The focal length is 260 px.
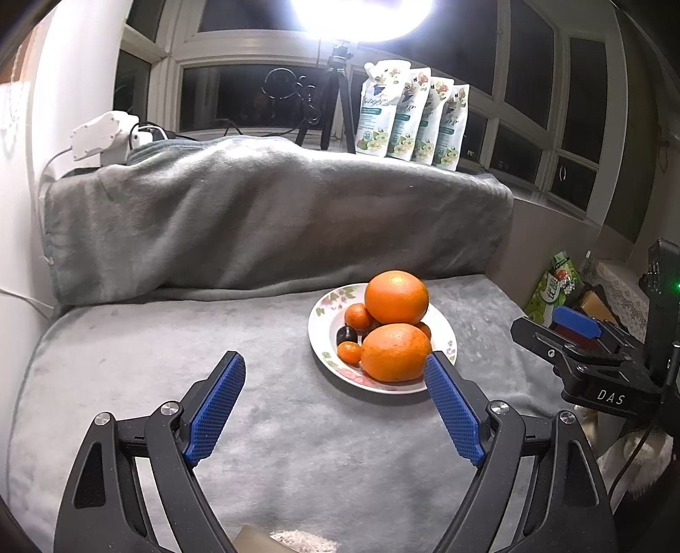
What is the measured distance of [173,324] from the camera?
0.937ft

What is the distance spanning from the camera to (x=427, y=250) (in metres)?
0.435

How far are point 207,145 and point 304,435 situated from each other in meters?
0.348

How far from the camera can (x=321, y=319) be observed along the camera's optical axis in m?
0.308

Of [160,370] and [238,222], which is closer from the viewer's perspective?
[160,370]

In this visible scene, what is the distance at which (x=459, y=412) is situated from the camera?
78 millimetres

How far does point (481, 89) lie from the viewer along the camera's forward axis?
1.005 metres

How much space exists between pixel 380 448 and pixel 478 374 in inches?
6.41

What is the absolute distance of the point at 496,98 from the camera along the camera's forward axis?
1.026 m

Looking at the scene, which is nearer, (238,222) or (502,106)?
(238,222)

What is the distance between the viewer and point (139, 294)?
295mm

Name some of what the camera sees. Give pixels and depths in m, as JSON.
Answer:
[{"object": "grey blanket", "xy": [168, 362], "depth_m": 0.238}]

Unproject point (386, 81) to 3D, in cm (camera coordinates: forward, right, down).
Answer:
(42.5, 9.7, -39.8)

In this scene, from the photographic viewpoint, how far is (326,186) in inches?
12.51

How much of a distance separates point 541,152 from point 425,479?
6.971ft

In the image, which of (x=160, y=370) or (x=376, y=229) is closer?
(x=160, y=370)

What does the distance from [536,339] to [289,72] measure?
112.7 cm

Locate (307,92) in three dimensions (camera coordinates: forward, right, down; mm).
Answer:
(316, -46, -271)
